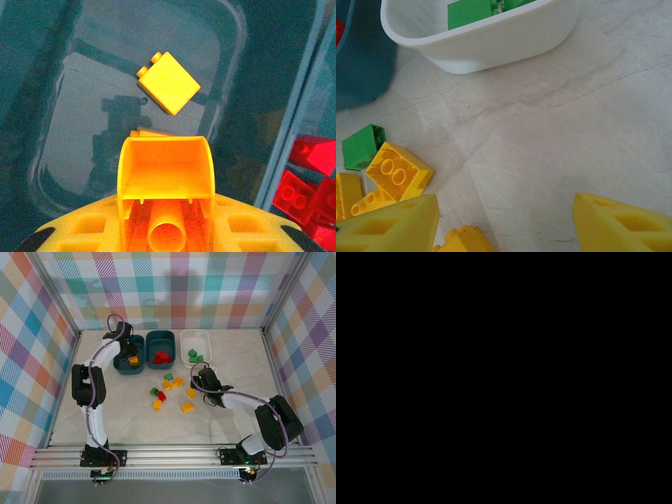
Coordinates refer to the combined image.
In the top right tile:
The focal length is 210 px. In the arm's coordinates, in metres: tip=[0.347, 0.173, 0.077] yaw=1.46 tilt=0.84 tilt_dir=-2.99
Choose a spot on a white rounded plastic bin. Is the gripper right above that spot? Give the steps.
White rounded plastic bin: pixel (493, 50)
Where the gripper would land: (529, 202)
Error right in the image ≈ -0.015 m
Error up in the image ≈ 0.111 m
Image right, in the arm's axes = (cos(yaw), sin(yaw)) = (cos(1.46), sin(1.46)) = (0.111, 0.994)
Image up, in the arm's axes = (-sin(yaw), cos(yaw)) = (-0.994, 0.111)
Move = error right · image right + error up · image up = -0.015 · (0.111, 0.994) + 0.111 · (-0.994, 0.111) = (-0.112, -0.003) m
Target = tip + move = (0.347, 0.173) + (-0.112, -0.003) = (0.235, 0.170) m
Length of the move = √((-0.112)² + (-0.003)²) = 0.112 m
Lined up (within 0.02 m)? 0.112 ≥ 0.02, so no
